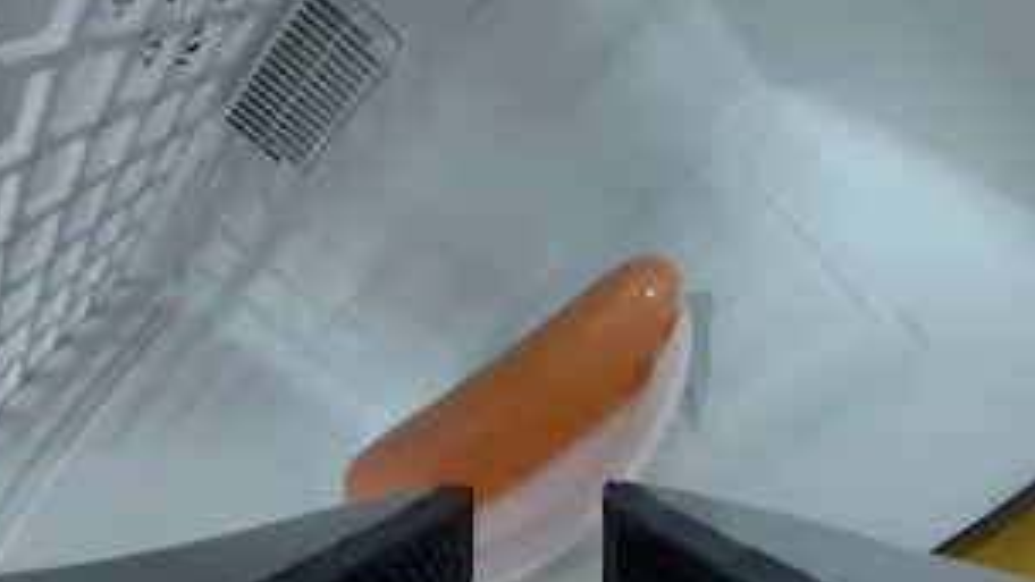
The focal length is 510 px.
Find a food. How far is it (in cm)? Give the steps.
Pixel: (522, 406)
Endpoints: (493, 359), (559, 450)
Span in pixels = √((559 - 493)² + (450 - 359)²) = 112 px
True span ≈ 4.1 cm
Depth = focal length × true span / span in pixels = 510 × 4.1 / 112 = 18.7 cm
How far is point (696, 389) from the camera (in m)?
0.171
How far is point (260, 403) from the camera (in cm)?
30.5
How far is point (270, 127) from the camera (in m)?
0.256
